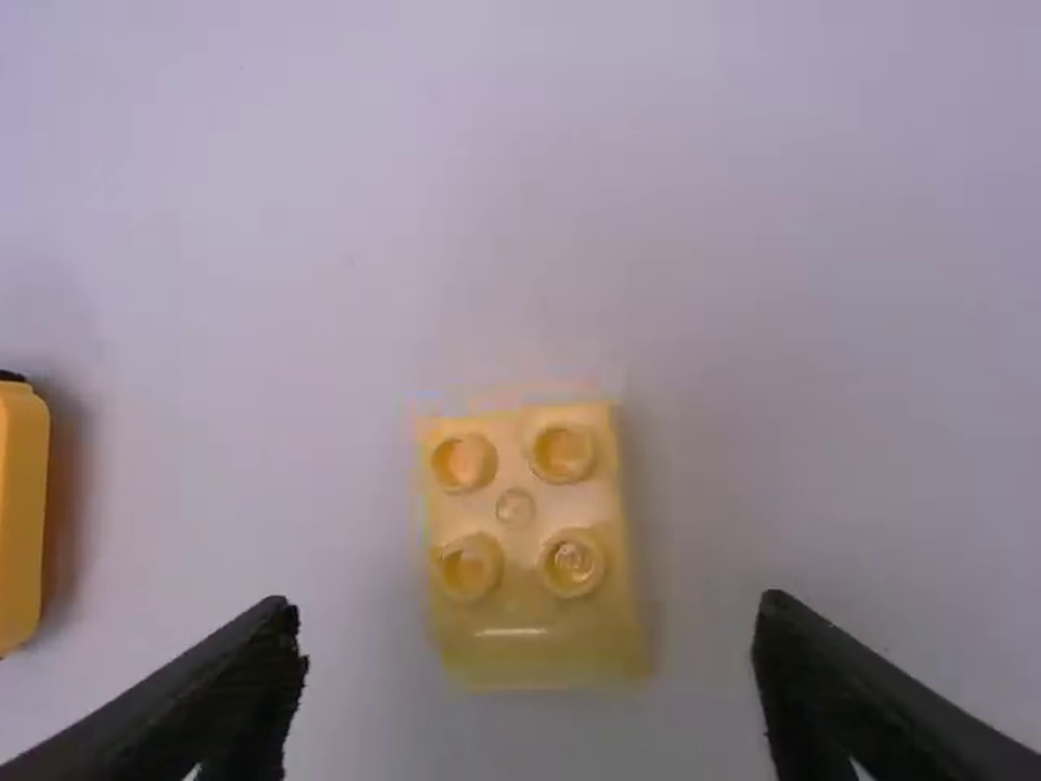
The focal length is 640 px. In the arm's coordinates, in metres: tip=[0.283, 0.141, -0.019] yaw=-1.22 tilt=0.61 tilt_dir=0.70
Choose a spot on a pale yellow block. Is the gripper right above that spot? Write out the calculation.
Pale yellow block: pixel (524, 545)
Spot straight below the gripper: (528, 630)
Offset right in the picture ~ -0.001 m
Offset up in the picture ~ 0.013 m
Picture right, in the arm's axes = (cos(yaw), sin(yaw)) = (cos(-1.22), sin(-1.22)) = (0.344, -0.939)
Picture up, in the arm's axes = (-sin(yaw), cos(yaw)) = (0.939, 0.344)
Move = offset right * picture right + offset up * picture up = -0.001 * (0.344, -0.939) + 0.013 * (0.939, 0.344) = (0.012, 0.005) m
Target = tip + move = (0.283, 0.141) + (0.012, 0.005) = (0.295, 0.146) m
Distance to move = sqrt(0.012**2 + 0.005**2) = 0.013 m
Lined up (within 0.02 m)? 0.013 < 0.02, so yes
